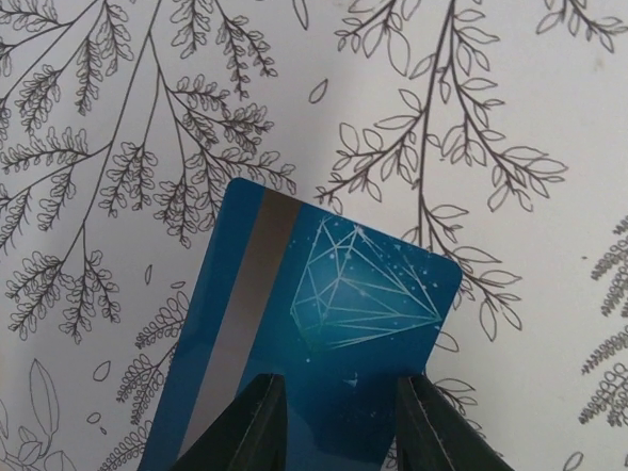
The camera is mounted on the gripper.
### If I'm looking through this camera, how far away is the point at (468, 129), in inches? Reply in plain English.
3.5 in.

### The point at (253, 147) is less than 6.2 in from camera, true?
yes

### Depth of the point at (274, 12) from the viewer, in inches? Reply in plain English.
Depth: 3.8 in.

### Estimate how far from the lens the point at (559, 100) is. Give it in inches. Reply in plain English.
Close to 3.3 in.

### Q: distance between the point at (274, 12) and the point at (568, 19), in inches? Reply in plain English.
Looks like 2.3 in.

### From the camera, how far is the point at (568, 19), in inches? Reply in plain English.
Around 3.2 in.

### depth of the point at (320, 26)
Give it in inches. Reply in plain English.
I'd say 3.7 in.

